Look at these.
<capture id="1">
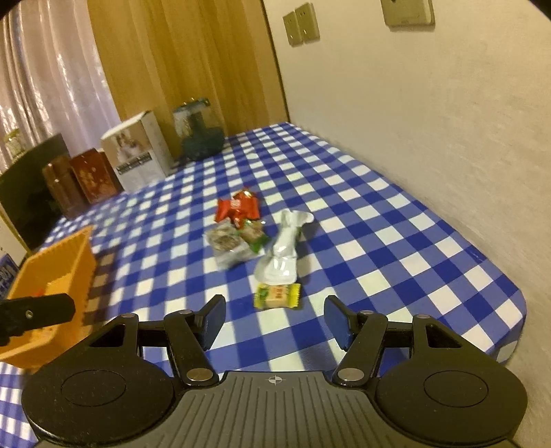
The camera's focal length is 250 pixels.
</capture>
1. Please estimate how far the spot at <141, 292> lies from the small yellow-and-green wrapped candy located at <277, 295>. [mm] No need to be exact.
Roughly 198 mm.
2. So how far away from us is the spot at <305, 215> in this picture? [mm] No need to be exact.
Roughly 333 mm.
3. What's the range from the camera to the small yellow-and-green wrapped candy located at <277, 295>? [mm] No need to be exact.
Roughly 255 mm.
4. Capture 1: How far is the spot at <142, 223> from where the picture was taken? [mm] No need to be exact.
Roughly 476 mm.
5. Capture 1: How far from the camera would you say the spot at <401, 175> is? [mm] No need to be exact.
Roughly 362 mm.
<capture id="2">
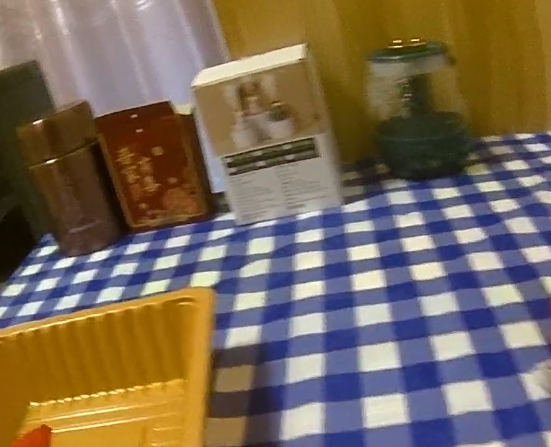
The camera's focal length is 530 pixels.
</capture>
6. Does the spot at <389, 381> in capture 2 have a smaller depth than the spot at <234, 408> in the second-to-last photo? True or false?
False.
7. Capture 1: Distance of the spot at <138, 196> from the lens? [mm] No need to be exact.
Roughly 595 mm.
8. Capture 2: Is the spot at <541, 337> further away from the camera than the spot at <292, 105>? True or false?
False.
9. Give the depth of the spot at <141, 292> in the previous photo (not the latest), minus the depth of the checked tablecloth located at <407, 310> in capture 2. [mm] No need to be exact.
-103 mm.
